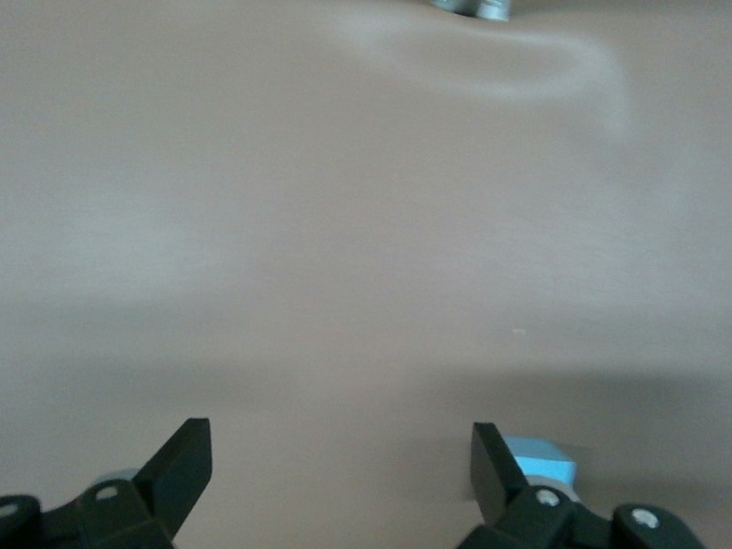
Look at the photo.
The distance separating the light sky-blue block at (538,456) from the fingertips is 314 mm.
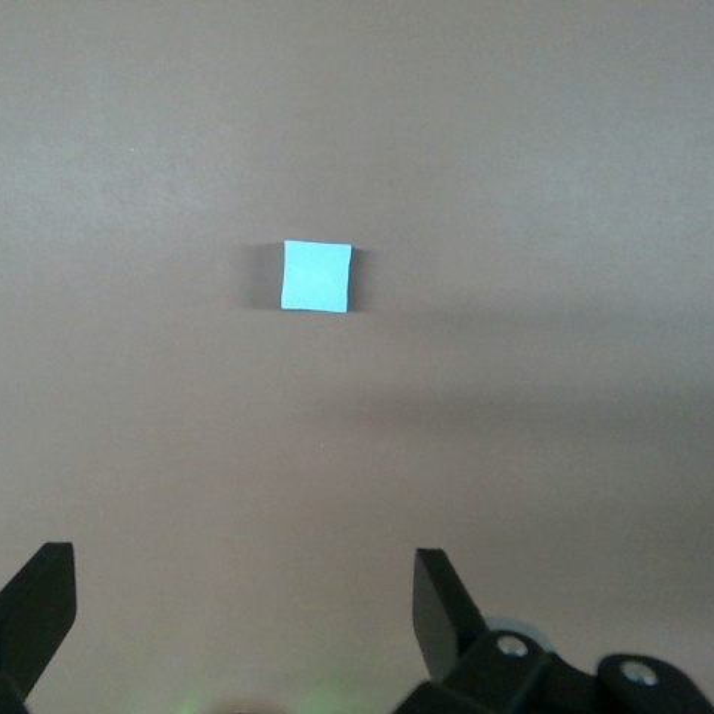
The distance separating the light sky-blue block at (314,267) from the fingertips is 379 mm.
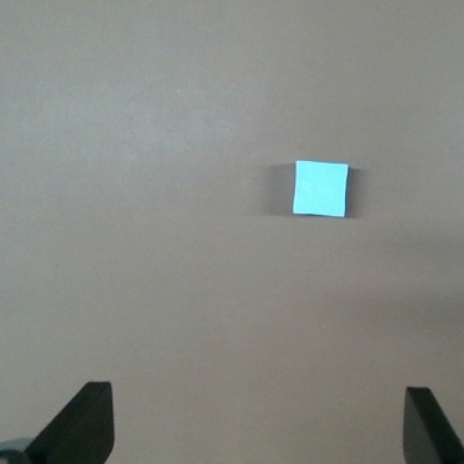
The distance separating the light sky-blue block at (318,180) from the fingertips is 417 mm.
